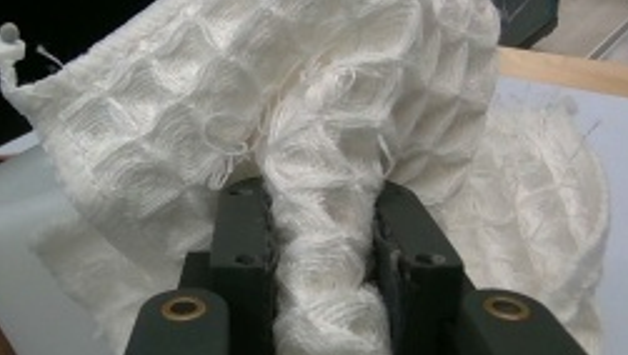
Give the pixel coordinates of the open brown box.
I don't see any open brown box in this image.
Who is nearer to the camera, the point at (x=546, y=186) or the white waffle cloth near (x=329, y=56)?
the white waffle cloth near (x=329, y=56)
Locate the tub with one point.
I can't see the tub here.
